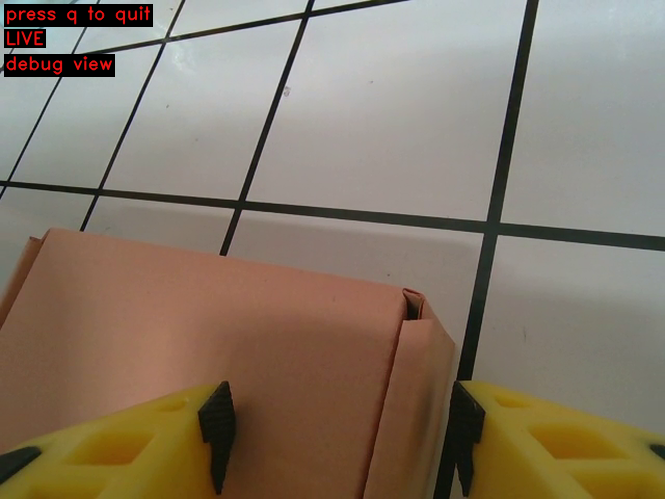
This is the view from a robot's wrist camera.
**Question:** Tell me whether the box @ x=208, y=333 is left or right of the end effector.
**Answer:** left

